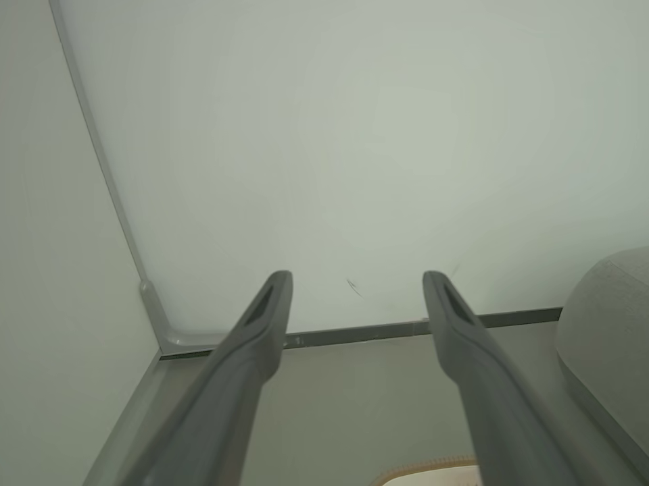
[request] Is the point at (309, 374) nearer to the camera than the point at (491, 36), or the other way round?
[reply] It looks like the point at (491, 36) is nearer.
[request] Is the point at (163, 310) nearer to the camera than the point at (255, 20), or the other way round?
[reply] It looks like the point at (255, 20) is nearer.
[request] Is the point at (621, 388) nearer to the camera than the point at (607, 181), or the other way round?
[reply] It looks like the point at (621, 388) is nearer.
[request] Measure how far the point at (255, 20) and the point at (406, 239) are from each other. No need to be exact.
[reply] The distance is about 56 centimeters.
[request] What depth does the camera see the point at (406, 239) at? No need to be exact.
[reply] Somewhere near 81 centimeters.
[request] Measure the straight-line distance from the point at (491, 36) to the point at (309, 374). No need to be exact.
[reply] approx 87 centimeters
